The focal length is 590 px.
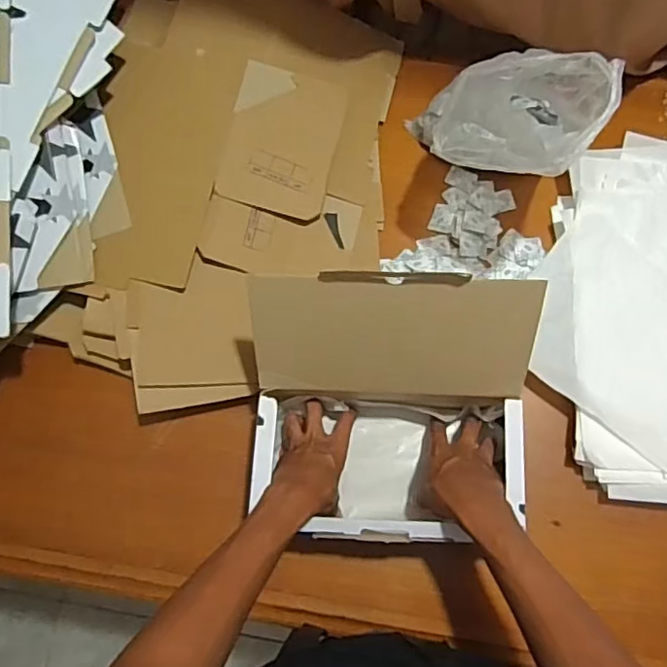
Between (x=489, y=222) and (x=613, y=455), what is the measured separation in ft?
1.049

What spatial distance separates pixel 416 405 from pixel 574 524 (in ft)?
0.744

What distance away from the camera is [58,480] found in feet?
2.516

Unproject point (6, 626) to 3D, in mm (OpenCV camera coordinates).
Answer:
(-750, 672, 1360)

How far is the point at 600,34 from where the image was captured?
2.293 ft

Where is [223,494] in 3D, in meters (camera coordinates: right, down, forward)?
(-0.134, 0.195, 0.719)

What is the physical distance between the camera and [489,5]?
70.9 cm

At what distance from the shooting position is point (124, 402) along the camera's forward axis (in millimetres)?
755

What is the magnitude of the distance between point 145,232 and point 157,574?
15.96 inches

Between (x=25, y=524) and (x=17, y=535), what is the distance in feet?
0.051

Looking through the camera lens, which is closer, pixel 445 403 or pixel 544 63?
pixel 544 63

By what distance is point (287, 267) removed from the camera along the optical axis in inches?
29.12

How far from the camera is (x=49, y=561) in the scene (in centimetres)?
69.6

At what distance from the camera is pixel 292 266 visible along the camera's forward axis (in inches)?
29.17

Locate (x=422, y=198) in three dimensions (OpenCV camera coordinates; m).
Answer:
(0.118, -0.179, 0.789)

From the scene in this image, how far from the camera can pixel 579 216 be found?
2.386 ft

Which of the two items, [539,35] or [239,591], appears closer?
[239,591]

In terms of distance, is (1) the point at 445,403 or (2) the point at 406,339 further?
(1) the point at 445,403

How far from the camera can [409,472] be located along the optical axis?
0.716 meters

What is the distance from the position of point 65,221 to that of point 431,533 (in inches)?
21.16

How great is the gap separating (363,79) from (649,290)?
458 millimetres

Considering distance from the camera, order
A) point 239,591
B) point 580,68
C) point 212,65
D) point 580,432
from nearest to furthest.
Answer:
point 239,591 → point 580,68 → point 580,432 → point 212,65

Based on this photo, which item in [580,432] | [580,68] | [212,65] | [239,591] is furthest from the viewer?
[212,65]
